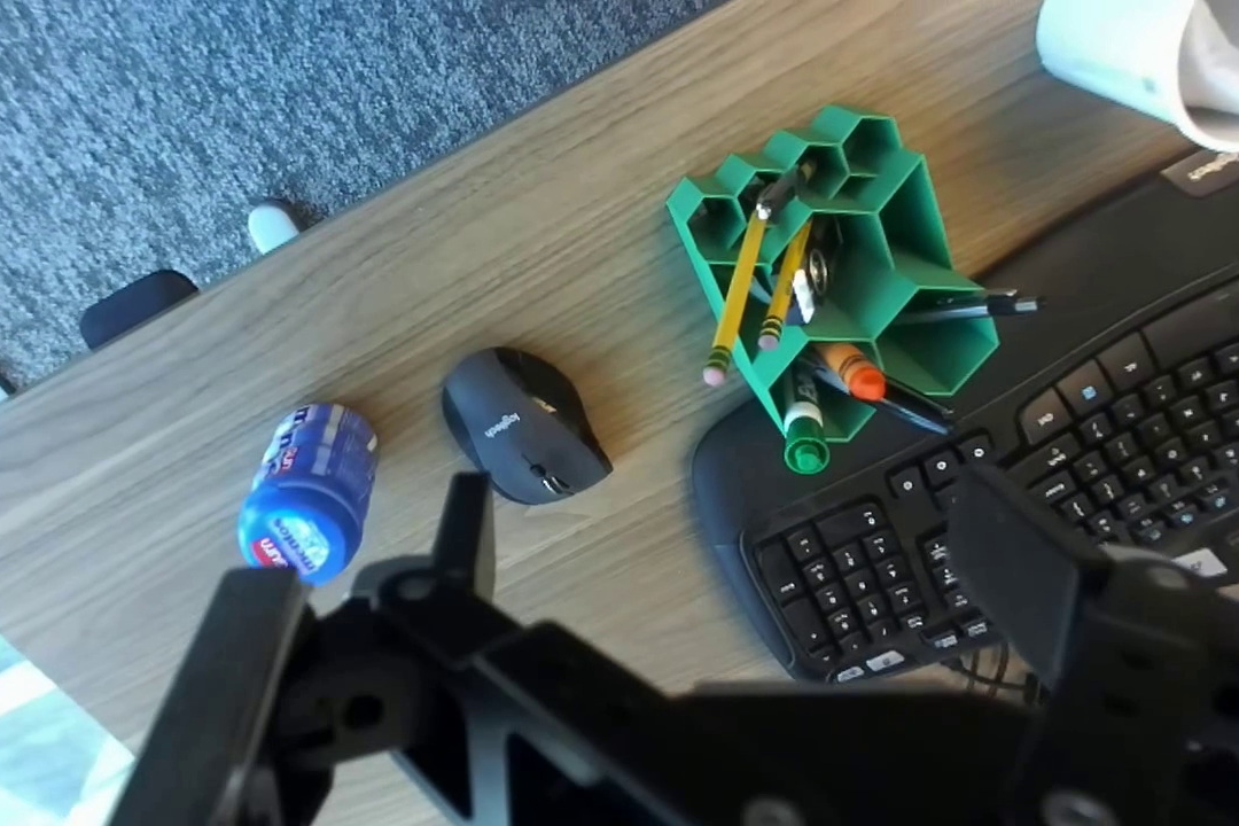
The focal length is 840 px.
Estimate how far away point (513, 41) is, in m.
1.082
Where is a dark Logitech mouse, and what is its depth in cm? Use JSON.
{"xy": [517, 423], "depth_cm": 43.9}
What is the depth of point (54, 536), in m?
0.488
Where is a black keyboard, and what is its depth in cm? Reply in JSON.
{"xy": [851, 598], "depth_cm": 49.4}
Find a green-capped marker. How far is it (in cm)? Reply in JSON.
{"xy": [807, 441], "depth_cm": 36.4}
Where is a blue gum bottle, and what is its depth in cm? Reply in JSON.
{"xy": [311, 493], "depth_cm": 38.3}
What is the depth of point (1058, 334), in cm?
44.6
